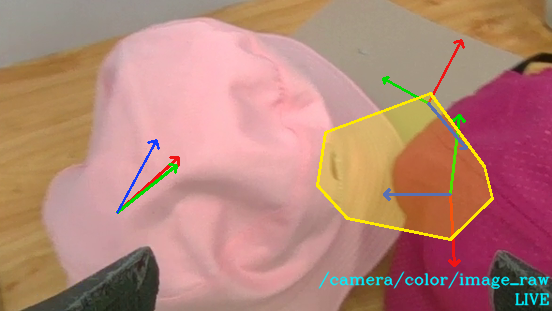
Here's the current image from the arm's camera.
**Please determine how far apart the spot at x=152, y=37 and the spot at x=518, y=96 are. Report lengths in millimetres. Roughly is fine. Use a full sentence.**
From the spot at x=152, y=37 to the spot at x=518, y=96 it is 205 millimeters.

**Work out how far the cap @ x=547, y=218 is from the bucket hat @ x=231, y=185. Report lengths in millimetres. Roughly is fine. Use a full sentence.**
The distance separating the cap @ x=547, y=218 and the bucket hat @ x=231, y=185 is roughly 160 millimeters.

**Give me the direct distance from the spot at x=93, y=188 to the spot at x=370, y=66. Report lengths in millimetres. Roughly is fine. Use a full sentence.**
The spot at x=370, y=66 lies at a distance from the spot at x=93, y=188 of about 423 millimeters.

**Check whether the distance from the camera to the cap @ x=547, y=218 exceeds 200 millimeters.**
Yes.

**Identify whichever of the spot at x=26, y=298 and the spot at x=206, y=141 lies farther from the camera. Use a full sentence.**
Measured from the camera, the farther of the spot at x=26, y=298 and the spot at x=206, y=141 is the spot at x=26, y=298.

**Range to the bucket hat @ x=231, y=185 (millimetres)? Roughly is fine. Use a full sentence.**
In camera coordinates, the bucket hat @ x=231, y=185 has a depth of 303 millimeters.

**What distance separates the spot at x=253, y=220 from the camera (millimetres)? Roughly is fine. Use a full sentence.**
The distance from the camera to the spot at x=253, y=220 is 319 millimeters.

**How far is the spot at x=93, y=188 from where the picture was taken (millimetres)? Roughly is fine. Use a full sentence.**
The camera sees the spot at x=93, y=188 at a depth of 305 millimeters.

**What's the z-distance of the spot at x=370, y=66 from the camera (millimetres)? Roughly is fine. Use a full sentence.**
The distance from the camera to the spot at x=370, y=66 is 664 millimeters.

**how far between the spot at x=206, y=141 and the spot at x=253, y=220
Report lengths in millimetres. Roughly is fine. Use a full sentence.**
A string stretched from the spot at x=206, y=141 to the spot at x=253, y=220 would measure 50 millimeters.

